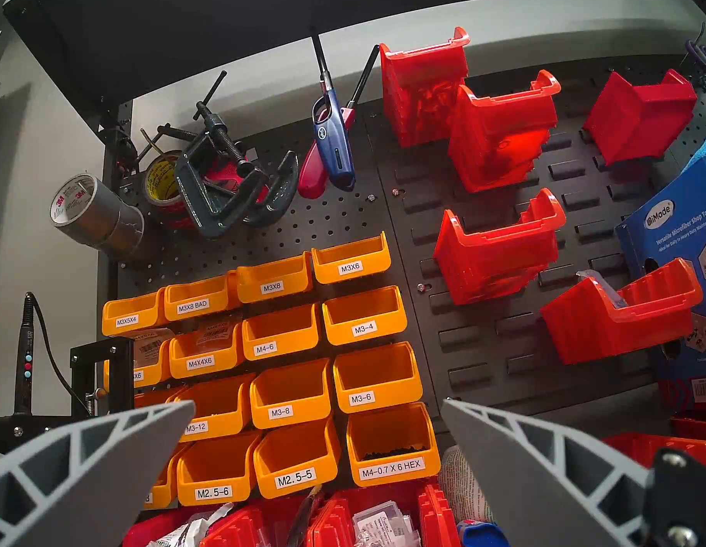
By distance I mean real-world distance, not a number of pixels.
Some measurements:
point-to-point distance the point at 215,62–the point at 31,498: 30.8 in.
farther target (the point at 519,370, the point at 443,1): The point at 443,1.
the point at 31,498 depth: 2.0 in.
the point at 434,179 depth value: 22.1 in.
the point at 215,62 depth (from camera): 26.3 in.
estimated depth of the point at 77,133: 35.1 in.
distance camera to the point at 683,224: 14.1 in.
